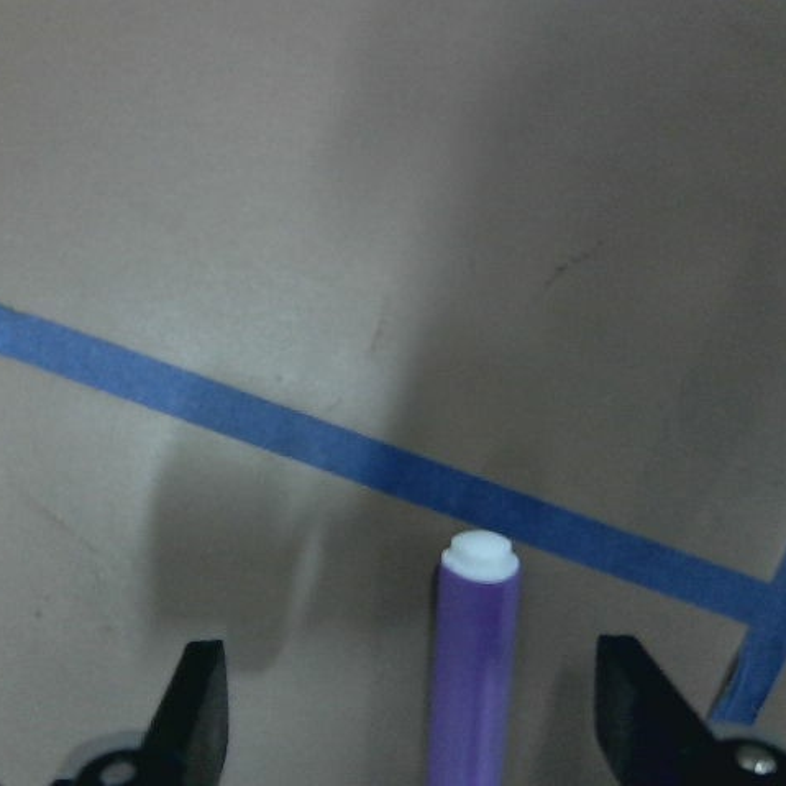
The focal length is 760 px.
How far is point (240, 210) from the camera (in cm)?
15.2
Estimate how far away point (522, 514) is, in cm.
16.0
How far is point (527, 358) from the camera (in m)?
0.155
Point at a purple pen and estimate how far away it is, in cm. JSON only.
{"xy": [475, 671], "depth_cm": 15.9}
